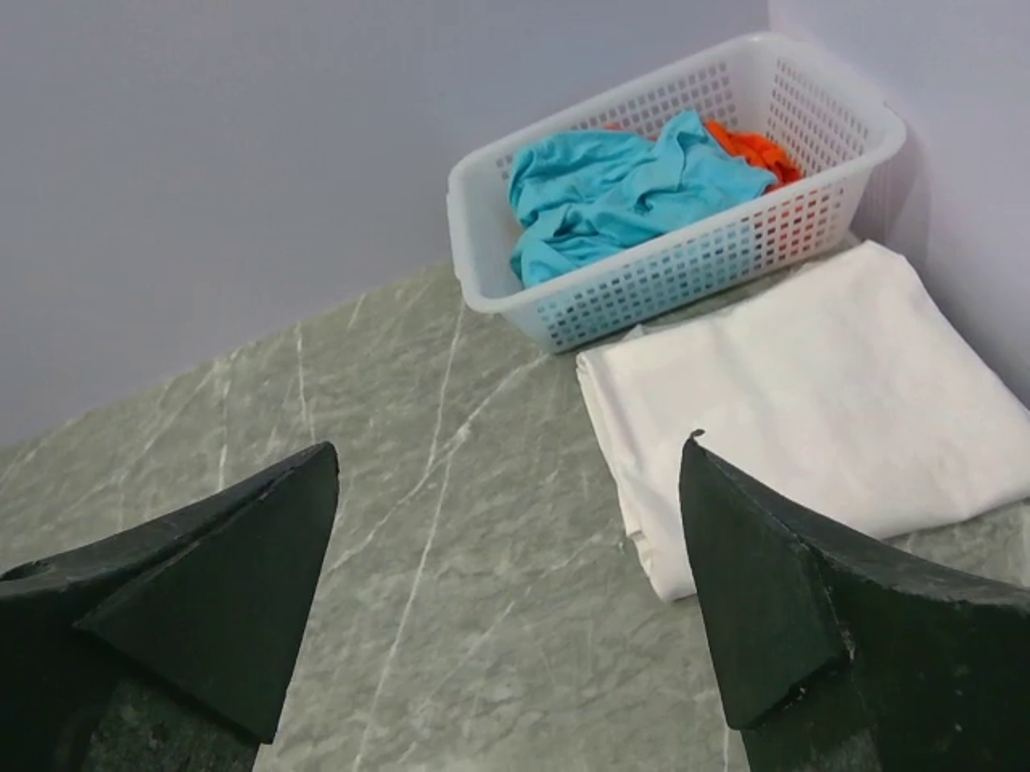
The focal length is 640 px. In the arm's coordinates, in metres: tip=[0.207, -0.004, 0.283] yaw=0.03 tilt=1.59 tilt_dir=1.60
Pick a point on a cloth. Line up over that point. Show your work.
Cloth: pixel (831, 385)
Spot straight below the gripper: (707, 729)
Error right in the picture ≈ 0.121 m
Error up in the picture ≈ 0.198 m
Picture right, in the arm's axes = (cos(yaw), sin(yaw)) = (cos(0.03), sin(0.03)) = (1.000, 0.030)
Picture up, in the arm's axes = (-sin(yaw), cos(yaw)) = (-0.030, 1.000)
Move = error right · picture right + error up · picture up = 0.121 · (1.000, 0.030) + 0.198 · (-0.030, 1.000) = (0.115, 0.202) m
Goal = tip + move = (0.207, -0.004) + (0.115, 0.202) = (0.322, 0.198) m
Length of the move = √(0.115² + 0.202²) = 0.232 m
Already lined up (within 0.02 m)? 0.232 ≥ 0.02, so no
